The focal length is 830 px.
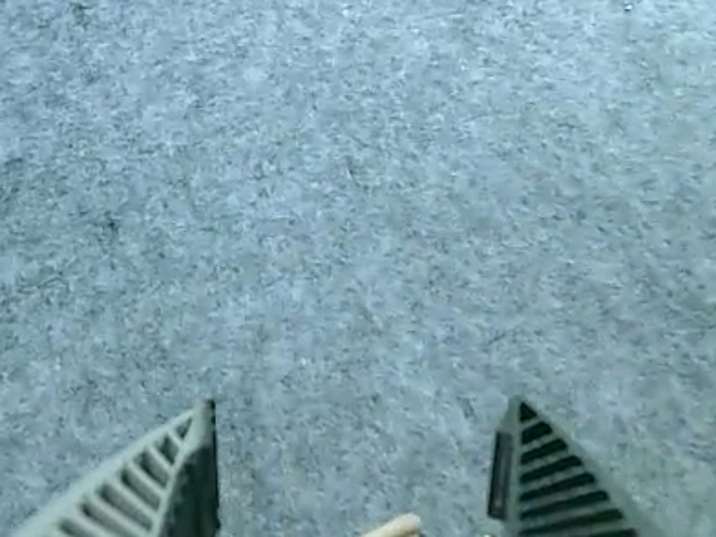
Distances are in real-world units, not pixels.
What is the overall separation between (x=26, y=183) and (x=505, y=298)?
125mm

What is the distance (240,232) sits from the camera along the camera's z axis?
207 mm

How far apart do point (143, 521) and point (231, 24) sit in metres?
0.170

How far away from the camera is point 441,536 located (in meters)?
0.184

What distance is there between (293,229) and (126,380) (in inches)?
2.18

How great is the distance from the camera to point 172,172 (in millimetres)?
214

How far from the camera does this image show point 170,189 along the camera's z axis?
0.212 meters

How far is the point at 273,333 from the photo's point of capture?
0.646 ft

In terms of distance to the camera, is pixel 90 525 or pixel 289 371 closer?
pixel 90 525

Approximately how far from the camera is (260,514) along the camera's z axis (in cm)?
18.4

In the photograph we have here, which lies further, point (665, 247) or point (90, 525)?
point (665, 247)

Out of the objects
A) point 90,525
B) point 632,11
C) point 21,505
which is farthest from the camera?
point 632,11

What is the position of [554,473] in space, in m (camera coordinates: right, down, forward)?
(0.025, 0.026, 0.110)

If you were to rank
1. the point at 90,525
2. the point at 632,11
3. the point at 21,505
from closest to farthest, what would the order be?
the point at 90,525
the point at 21,505
the point at 632,11

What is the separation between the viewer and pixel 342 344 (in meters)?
0.197

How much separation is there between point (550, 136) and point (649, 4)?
2.28 inches

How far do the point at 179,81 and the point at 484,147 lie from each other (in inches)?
3.34

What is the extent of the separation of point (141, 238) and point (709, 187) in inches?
5.83

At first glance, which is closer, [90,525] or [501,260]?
[90,525]

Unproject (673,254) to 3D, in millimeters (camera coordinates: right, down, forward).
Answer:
(79, -3, 219)

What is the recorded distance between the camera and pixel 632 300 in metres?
0.212

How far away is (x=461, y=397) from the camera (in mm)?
197

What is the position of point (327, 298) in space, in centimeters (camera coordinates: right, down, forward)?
(-0.7, 0.7, 20.2)
